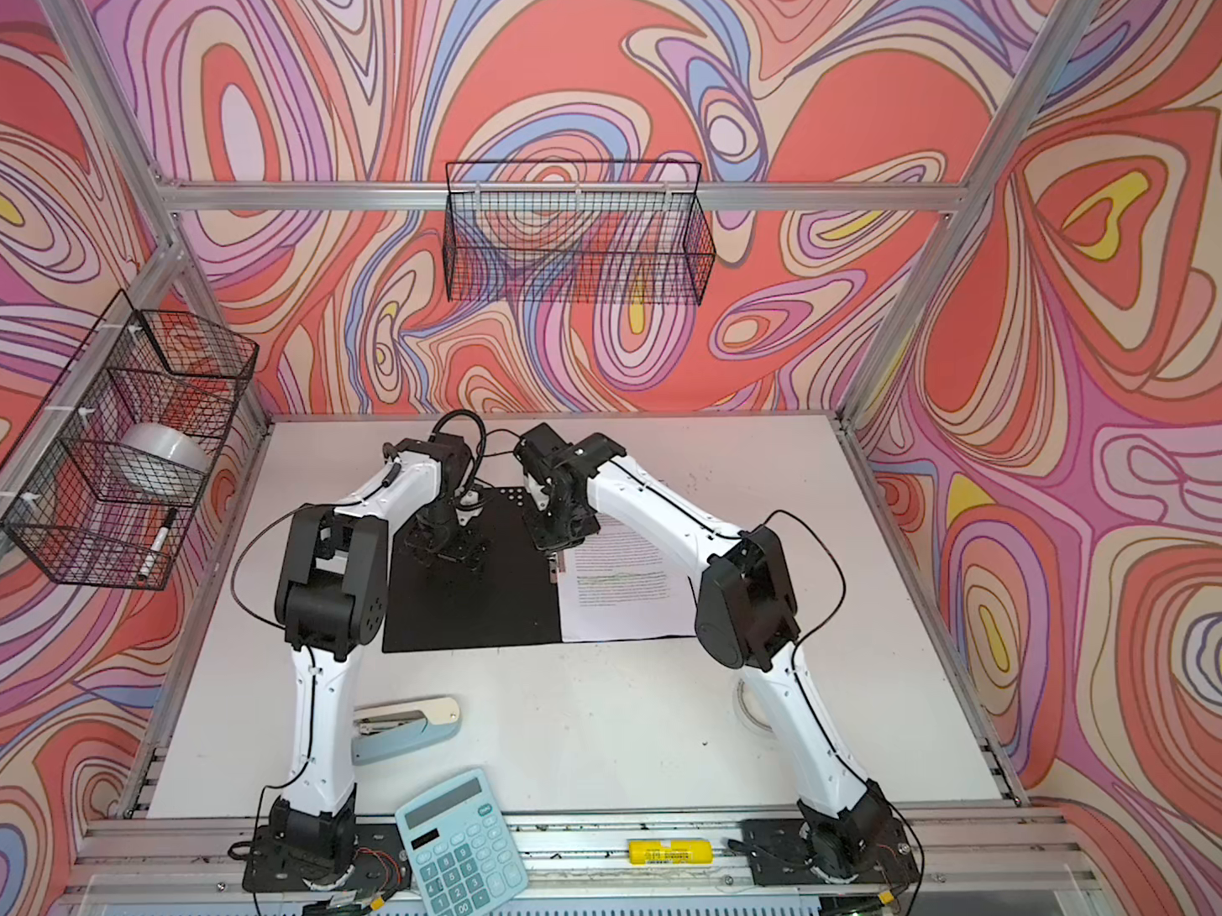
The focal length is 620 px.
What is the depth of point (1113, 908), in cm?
71.7
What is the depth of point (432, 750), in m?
0.823
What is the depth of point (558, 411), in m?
1.284
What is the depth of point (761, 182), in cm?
94.2
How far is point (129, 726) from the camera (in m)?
0.855
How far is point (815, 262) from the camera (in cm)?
104.1
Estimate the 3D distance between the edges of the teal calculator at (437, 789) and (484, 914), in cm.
14.1
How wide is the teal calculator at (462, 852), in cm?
11.7
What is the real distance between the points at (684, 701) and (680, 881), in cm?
22.0
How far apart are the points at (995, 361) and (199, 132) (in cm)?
117.6
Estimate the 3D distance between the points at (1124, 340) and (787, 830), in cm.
69.1
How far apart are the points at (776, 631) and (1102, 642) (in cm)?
42.7
